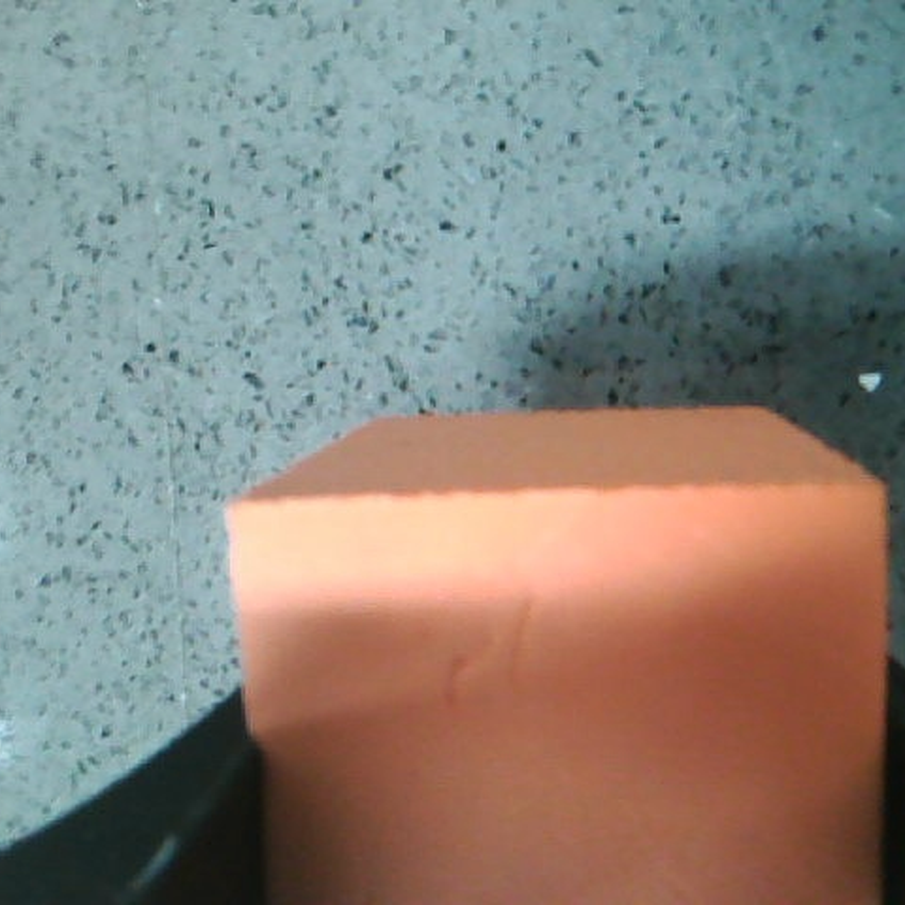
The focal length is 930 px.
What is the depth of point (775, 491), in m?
0.08
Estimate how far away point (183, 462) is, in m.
0.19
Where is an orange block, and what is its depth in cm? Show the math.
Location: (566, 651)
Endpoints: (244, 656), (885, 656)
Span in the image = 885 - 244 = 641 px
Real span ≈ 5.9 cm
Depth = focal length × real span / span in the image = 930 × 5.9 / 641 = 8.6 cm
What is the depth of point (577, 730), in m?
0.09
